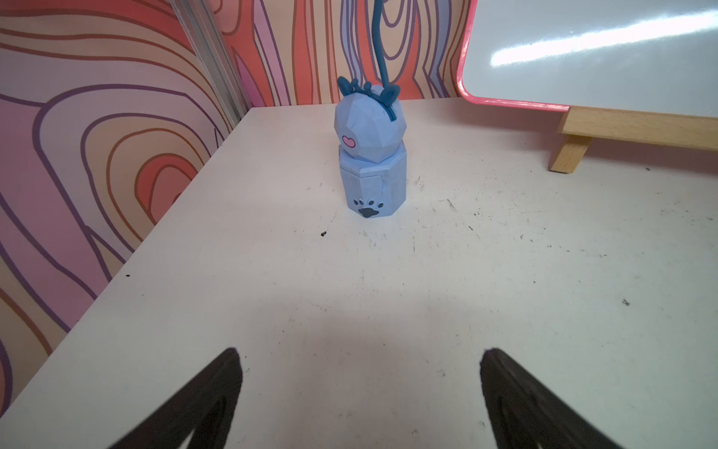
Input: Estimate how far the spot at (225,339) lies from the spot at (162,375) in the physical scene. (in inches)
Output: Approximately 1.7 in.
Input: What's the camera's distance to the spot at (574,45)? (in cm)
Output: Depth: 20.7 cm.
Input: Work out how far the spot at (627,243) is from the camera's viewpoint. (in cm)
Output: The depth is 18.8 cm.
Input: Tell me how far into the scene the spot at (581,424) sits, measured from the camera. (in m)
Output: Around 0.060 m.
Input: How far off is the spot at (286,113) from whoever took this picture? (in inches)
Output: Roughly 15.7 in.
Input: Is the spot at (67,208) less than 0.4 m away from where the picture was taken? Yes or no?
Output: yes
